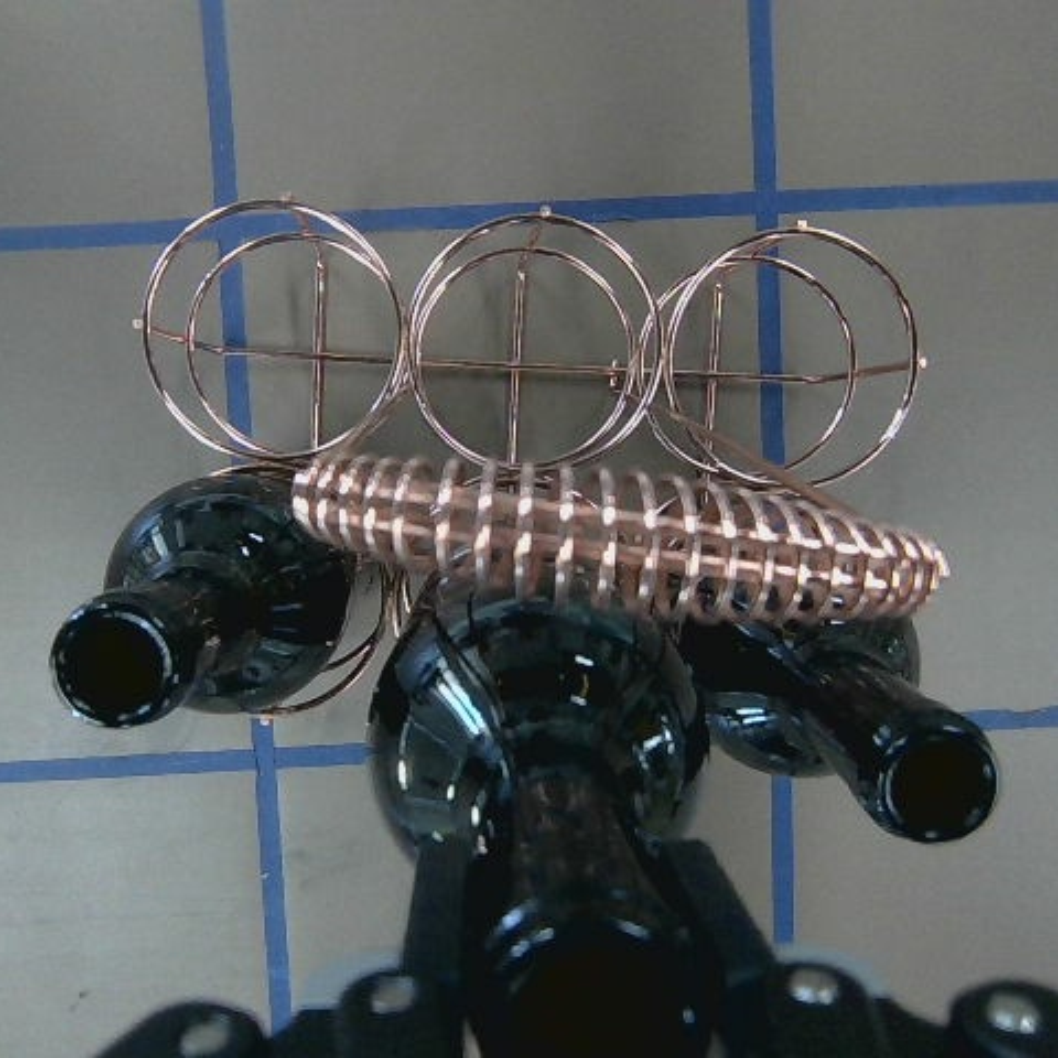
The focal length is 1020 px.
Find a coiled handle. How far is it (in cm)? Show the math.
Position in the image: (664, 541)
Edges: (291, 508), (947, 573)
Apparent size = √((947 − 291)² + (573 − 508)²) = 659 px
Physical size ≈ 9.4 cm
Distance = focal length × physical size ÷ apparent size = 1020 × 9.4 ÷ 659 = 14.5 cm
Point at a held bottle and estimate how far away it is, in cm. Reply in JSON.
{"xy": [541, 730], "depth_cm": 18.2}
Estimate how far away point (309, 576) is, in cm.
28.8
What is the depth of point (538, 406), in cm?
45.2
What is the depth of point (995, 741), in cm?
47.3
